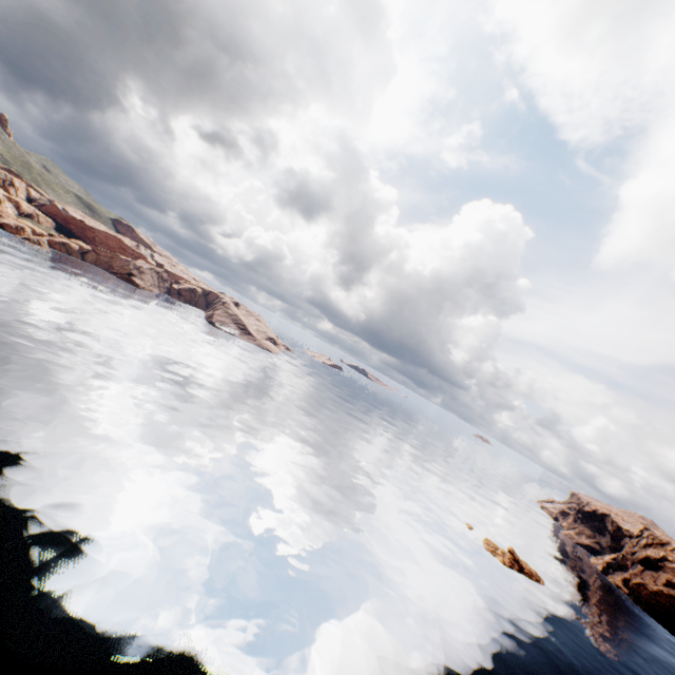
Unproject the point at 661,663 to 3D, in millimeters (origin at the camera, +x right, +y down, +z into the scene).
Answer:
(48557, 48873, 50531)

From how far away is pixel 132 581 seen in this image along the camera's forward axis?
21219 mm

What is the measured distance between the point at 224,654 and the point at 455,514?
57.3m

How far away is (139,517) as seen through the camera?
2617cm

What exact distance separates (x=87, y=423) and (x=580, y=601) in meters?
79.1

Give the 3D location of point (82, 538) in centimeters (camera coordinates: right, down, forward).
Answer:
(-1673, 1320, 2217)

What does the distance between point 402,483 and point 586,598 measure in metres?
36.7

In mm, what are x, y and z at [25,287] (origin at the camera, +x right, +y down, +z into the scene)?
(-56474, -9078, 61156)

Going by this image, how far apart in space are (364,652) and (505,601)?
95.5 ft

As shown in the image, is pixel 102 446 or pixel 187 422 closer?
pixel 102 446

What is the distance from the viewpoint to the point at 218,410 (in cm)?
5375

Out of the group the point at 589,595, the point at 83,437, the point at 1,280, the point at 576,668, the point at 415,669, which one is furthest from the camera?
the point at 589,595

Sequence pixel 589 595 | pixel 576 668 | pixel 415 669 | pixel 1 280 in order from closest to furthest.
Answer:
pixel 415 669, pixel 576 668, pixel 1 280, pixel 589 595

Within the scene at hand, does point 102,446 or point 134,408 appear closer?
point 102,446

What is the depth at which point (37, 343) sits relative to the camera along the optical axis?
4381cm

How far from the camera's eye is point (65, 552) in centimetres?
2080

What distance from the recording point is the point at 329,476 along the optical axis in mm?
52250

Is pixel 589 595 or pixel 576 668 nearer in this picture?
pixel 576 668

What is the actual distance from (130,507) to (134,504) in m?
0.52

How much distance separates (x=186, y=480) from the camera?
33.2 m

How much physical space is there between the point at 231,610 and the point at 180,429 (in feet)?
78.2

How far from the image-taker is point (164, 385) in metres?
52.0

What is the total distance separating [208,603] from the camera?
2242 cm
